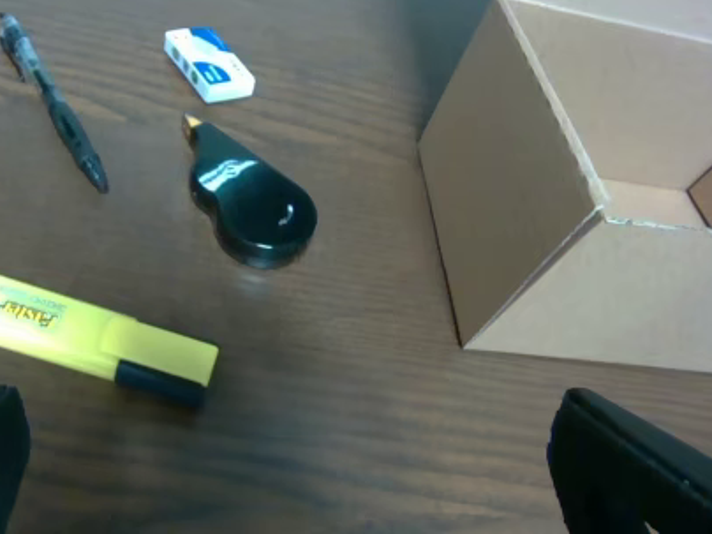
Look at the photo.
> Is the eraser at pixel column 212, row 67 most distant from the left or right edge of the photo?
right
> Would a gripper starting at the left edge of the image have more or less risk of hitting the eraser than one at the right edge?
more
